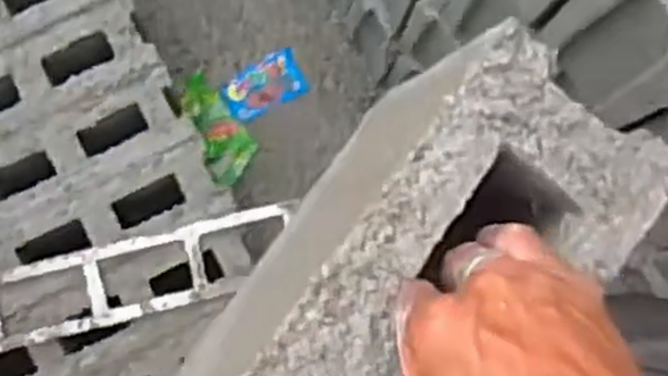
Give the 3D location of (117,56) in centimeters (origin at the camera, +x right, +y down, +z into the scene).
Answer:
(-25.7, -15.6, 105.4)

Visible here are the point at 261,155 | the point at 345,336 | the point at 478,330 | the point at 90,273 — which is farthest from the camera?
the point at 261,155

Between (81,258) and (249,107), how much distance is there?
1.338ft

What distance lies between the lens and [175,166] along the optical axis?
3.426 ft

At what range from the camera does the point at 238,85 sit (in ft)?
4.349

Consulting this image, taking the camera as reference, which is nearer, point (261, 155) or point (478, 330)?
point (478, 330)

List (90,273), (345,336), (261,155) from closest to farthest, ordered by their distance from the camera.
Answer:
(345,336) < (90,273) < (261,155)

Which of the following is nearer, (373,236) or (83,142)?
(373,236)

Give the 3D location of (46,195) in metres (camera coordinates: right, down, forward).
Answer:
(-0.330, 0.008, 1.023)

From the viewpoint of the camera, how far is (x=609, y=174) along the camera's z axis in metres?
0.361

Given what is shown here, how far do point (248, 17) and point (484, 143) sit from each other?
1.041 meters

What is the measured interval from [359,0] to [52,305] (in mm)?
543

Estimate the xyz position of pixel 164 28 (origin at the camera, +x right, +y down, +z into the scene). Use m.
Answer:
(-0.250, -0.235, 1.317)

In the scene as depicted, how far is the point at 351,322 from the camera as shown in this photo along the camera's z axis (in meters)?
0.337

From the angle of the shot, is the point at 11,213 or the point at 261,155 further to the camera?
the point at 261,155

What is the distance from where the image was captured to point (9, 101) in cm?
104.5

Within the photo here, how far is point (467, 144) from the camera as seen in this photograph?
351 millimetres

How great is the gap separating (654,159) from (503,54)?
76 mm

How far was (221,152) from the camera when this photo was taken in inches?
51.24

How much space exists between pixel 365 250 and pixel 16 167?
792mm

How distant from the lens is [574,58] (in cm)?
71.7

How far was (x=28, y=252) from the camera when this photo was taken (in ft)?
3.283

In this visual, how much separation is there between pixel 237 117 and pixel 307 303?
3.289 ft
